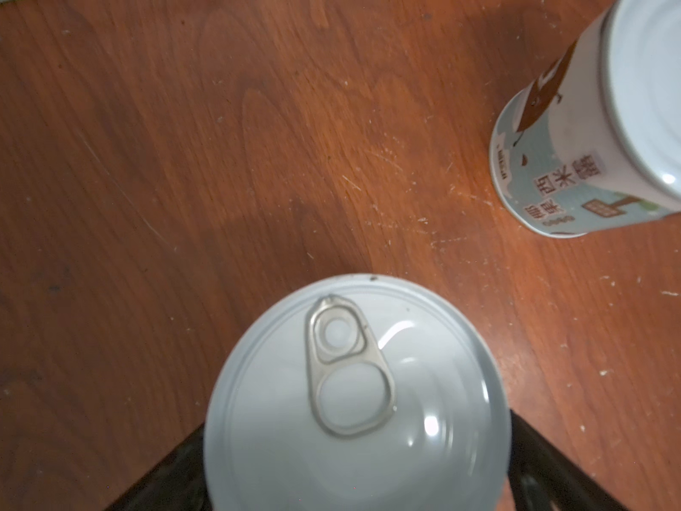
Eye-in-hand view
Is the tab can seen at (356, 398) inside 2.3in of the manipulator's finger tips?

yes

